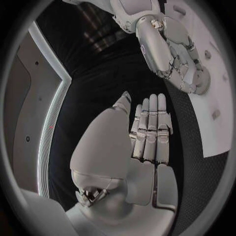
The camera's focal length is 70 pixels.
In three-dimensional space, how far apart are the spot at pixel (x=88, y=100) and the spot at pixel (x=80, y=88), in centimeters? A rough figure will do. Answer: 44 cm
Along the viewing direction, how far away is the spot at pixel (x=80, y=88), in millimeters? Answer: 1202 mm
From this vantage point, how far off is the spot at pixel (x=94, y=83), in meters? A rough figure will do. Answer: 1.11 m
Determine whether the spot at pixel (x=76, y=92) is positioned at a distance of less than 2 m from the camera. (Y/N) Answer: Y
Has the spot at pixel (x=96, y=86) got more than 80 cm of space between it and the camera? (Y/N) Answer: Y
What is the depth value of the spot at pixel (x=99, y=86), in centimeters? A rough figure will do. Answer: 104 cm
